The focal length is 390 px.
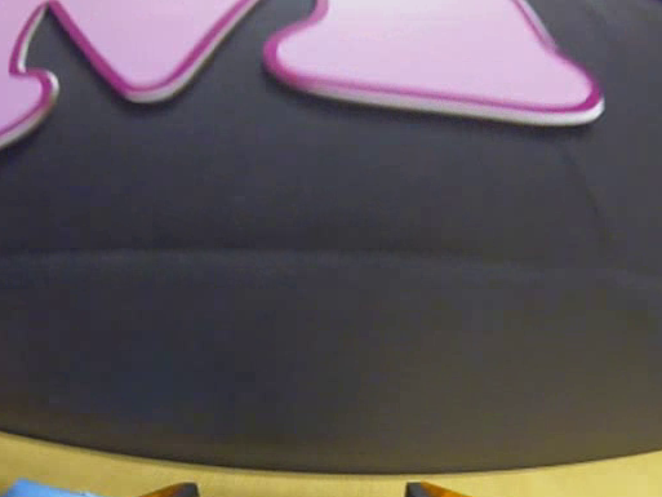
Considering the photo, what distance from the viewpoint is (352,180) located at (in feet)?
0.606

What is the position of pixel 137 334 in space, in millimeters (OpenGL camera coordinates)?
(-124, -57, -222)

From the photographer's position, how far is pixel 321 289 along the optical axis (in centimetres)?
20.9

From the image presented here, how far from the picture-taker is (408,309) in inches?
8.42

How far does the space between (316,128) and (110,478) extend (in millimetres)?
373

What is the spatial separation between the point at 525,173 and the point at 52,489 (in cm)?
47.1

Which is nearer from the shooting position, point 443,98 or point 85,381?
point 443,98

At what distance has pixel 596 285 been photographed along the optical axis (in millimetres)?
204

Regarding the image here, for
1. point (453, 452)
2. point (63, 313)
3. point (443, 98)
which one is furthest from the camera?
point (453, 452)

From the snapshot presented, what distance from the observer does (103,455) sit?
11.71 inches

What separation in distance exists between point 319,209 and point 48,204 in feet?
0.514

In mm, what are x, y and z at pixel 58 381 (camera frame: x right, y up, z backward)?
(-222, -107, -242)

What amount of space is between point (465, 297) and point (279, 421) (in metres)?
0.165

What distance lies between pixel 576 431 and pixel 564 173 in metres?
0.258

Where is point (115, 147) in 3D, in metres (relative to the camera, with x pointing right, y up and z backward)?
(-0.106, 0.068, -0.173)

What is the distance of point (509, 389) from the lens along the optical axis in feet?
0.786

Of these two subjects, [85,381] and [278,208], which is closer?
[278,208]

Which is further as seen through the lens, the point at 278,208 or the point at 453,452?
the point at 453,452

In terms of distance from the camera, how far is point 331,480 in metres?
0.286

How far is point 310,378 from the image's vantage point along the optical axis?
0.776ft

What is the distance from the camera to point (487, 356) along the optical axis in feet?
0.747

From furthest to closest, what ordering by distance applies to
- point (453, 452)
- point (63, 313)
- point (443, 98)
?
point (453, 452) > point (63, 313) > point (443, 98)

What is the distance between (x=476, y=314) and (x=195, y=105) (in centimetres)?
19.6
